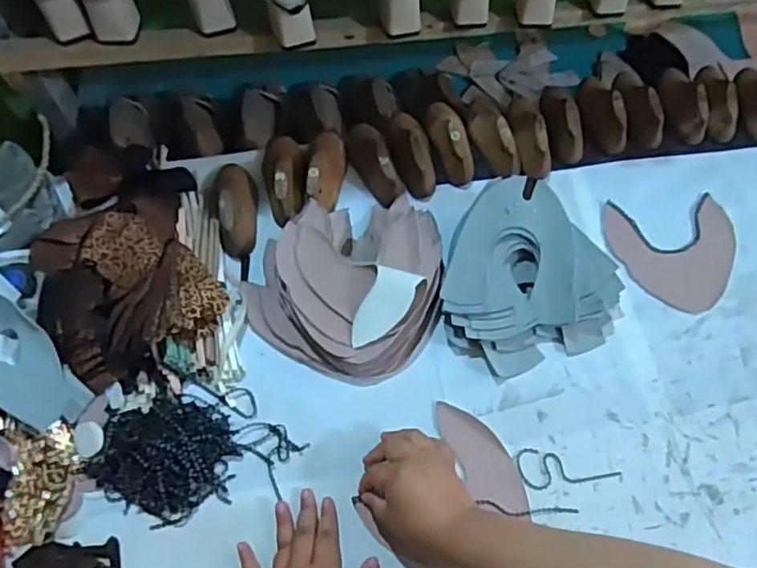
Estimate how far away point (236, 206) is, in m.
0.74
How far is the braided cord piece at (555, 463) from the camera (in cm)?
65.9
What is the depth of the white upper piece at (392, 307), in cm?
66.4
